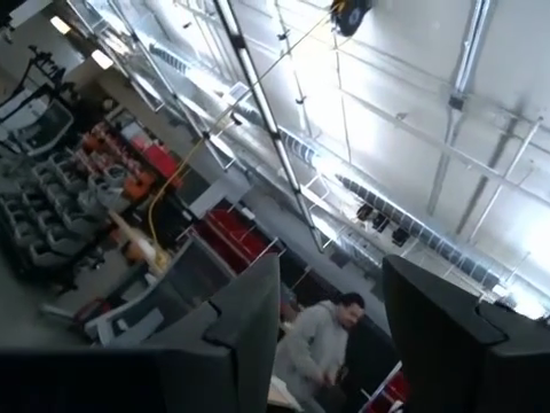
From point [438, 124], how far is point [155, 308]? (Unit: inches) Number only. 94.6
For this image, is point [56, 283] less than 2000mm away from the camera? no
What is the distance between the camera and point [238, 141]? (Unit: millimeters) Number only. 5173
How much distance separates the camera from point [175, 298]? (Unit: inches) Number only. 70.0
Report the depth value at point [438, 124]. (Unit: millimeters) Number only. 2831
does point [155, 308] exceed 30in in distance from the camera yes
